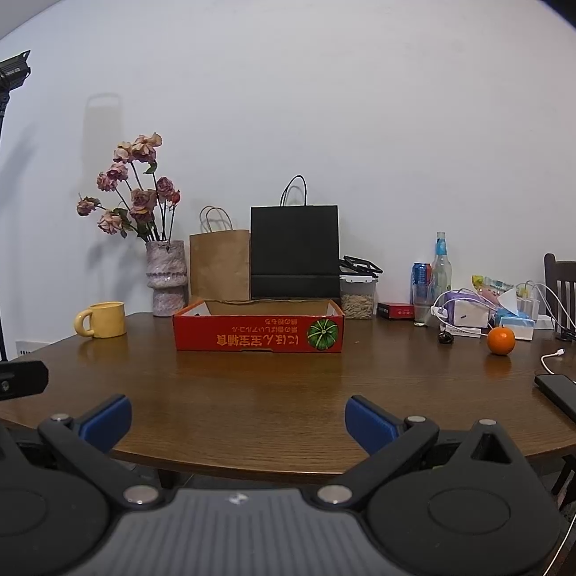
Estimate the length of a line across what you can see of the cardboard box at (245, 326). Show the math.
Physical size ≈ 32.4 cm
Edge pixels: (173, 326), (343, 326)
Apparent size = 343 - 173 = 170 px
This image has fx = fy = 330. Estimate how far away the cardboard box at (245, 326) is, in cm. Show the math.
Depth = focal length · physical size / apparent size = 330 · 32.4 / 170 = 62.9 cm
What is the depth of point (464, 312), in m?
0.66
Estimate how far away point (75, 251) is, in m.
1.20
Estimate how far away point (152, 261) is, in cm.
99.5
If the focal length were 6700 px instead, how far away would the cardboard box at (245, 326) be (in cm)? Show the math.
Depth = focal length · physical size / apparent size = 6700 · 32.4 / 170 = 1276.9 cm
